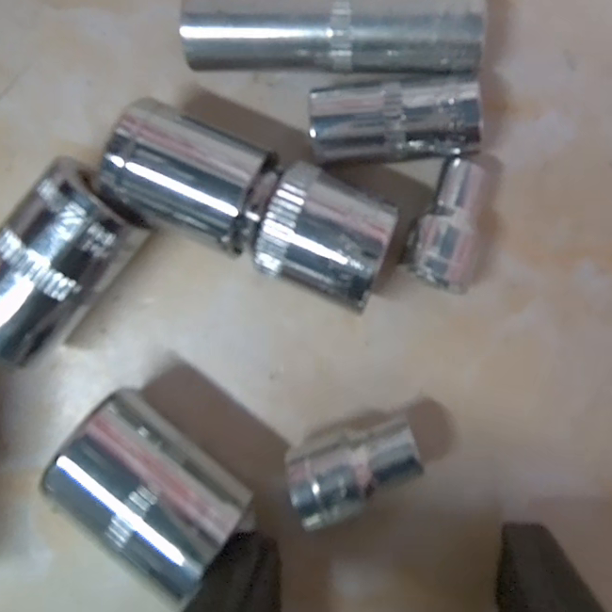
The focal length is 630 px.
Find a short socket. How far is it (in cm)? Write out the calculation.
Location: (356, 465)
Edge pixels: (288, 497), (414, 434)
Size in pixels = √((414 - 288)² + (497 - 434)²) = 141 px
True size ≈ 2.1 cm
Distance from the camera = focal length · true size / size in pixels = 630 · 2.1 / 141 = 9.4 cm
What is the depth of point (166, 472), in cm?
9.2
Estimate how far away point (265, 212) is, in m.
0.093
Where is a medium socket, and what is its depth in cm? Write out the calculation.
Location: (156, 496)
Edge pixels: (74, 430), (219, 554)
Size in pixels = √((219 - 74)² + (554 - 430)²) = 191 px
True size ≈ 2.7 cm
Distance from the camera = focal length · true size / size in pixels = 630 · 2.7 / 191 = 8.9 cm
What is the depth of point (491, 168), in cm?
10.5
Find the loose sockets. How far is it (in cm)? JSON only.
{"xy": [245, 203], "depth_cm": 9.2}
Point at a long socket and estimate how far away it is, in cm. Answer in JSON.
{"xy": [330, 29], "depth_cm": 9.7}
